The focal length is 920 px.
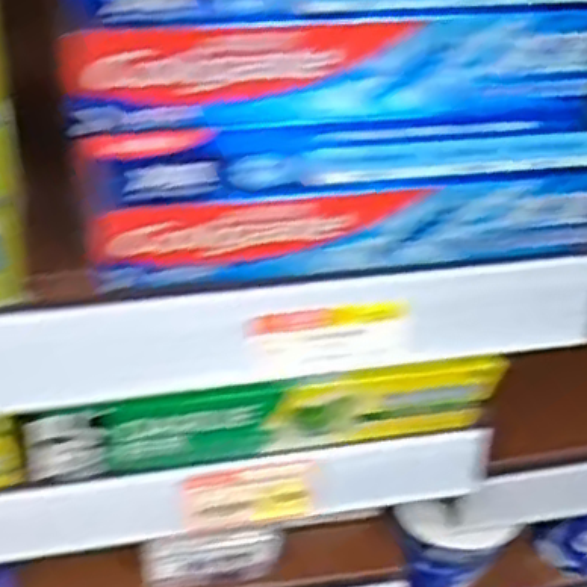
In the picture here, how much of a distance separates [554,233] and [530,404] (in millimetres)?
800

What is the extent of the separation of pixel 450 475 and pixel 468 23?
0.912ft

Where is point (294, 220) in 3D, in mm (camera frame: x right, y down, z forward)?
(0, -27, 343)

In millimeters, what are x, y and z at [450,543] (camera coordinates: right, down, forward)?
(123, 200, 752)

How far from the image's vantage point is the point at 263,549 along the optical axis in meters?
0.599

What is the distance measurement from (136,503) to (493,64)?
0.911 ft

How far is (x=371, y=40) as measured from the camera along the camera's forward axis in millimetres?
335

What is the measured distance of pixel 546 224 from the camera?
1.273 feet

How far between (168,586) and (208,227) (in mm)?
345

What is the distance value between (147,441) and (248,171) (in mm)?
174

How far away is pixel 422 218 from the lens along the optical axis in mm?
362

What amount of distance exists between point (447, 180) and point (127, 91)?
0.399 feet

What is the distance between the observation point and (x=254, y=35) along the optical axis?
321mm

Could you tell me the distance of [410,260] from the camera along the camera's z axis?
37.8cm

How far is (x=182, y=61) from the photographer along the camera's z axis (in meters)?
0.321

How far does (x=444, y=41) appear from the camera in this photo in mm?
343

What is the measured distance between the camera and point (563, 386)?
3.695 ft

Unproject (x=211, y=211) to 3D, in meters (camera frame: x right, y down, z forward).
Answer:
(-0.030, -0.029, 0.330)
